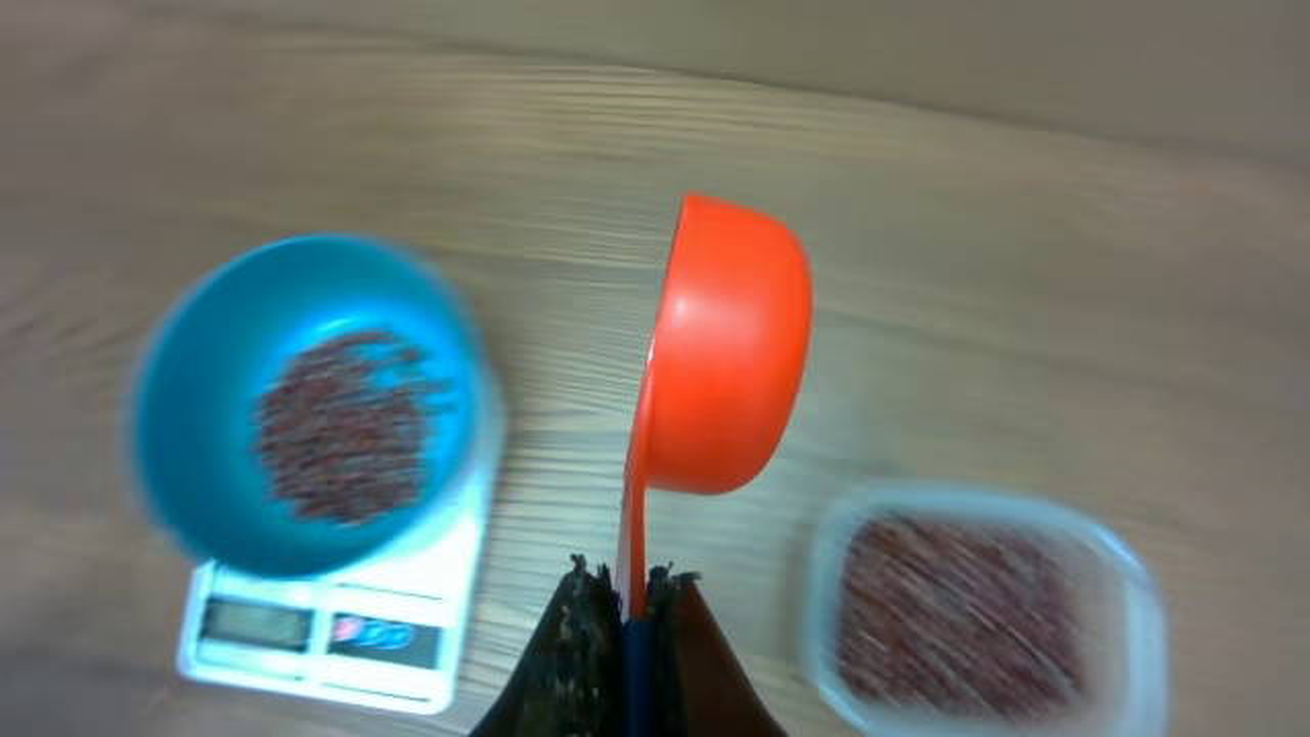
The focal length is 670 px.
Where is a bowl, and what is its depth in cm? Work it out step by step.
Pixel: (316, 287)
Endpoints: (304, 238), (304, 576)
Size in the image = 576 − 238 = 338 px
Actual size ≈ 16.6 cm
Distance from the camera = focal length × actual size / size in the image = 670 × 16.6 / 338 = 32.9 cm
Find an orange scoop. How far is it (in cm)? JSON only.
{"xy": [729, 336], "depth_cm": 11.1}
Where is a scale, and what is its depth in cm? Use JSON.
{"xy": [348, 635], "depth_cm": 36.4}
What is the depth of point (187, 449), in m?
0.334
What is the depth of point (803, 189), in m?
0.448
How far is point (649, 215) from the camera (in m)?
0.445
